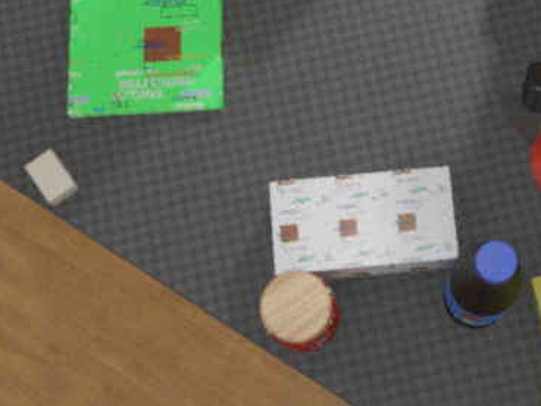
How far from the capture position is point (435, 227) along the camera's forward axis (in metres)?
0.953

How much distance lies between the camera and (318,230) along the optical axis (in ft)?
3.168

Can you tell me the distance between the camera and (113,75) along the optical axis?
1.071 metres

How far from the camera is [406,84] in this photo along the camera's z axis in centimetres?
104.4

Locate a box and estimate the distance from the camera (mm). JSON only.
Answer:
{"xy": [365, 224], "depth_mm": 961}

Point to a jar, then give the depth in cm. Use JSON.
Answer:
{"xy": [300, 311], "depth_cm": 91.0}

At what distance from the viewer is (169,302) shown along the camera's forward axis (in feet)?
6.373

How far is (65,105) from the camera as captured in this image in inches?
42.60

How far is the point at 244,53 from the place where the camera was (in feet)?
3.514
